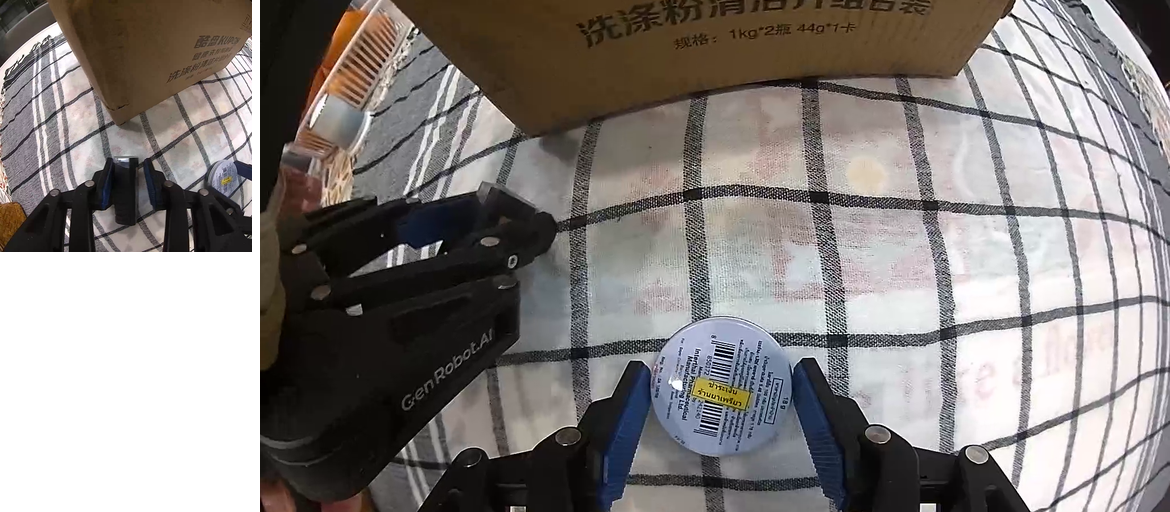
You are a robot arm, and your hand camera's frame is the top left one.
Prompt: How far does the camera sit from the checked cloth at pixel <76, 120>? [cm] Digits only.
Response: 14.0

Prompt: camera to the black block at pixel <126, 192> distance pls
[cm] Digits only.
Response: 9.2

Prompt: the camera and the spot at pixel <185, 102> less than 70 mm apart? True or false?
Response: false

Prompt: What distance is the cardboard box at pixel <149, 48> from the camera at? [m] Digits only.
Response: 0.046

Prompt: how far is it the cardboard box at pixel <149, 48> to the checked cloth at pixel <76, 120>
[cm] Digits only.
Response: 12.3

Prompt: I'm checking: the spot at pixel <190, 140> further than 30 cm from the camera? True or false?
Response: false

